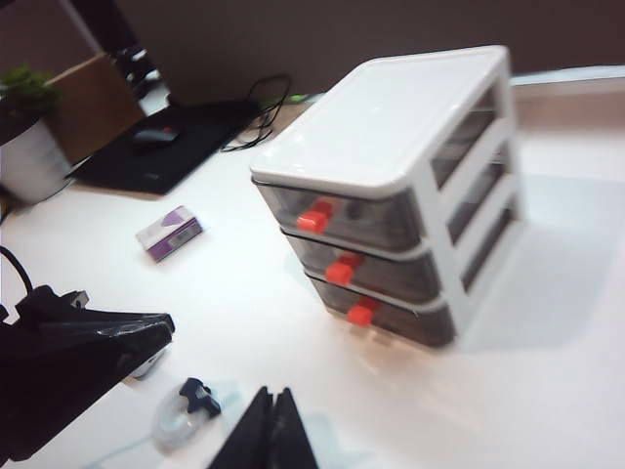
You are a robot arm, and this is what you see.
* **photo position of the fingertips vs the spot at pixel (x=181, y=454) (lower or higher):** Higher
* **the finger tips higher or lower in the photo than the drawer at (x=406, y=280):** Lower
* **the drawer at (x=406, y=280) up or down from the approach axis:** Down
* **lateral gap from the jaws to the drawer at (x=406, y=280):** Right 6.4 cm
